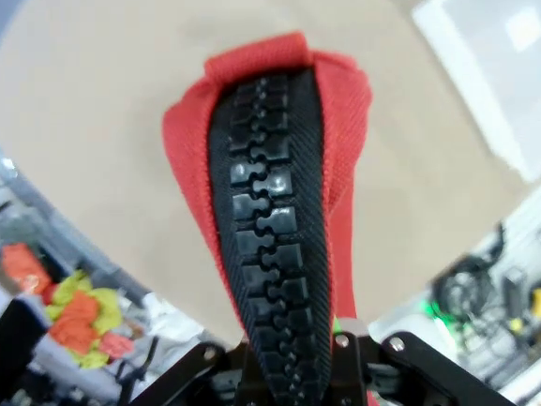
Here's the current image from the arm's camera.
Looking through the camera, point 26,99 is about 11.8 inches away.
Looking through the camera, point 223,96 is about 3.6 inches away.
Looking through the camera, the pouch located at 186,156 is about 3.4 inches away.
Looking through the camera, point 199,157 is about 3.3 inches away.
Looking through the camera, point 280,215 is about 2.8 inches away.
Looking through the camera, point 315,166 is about 2.9 inches away.
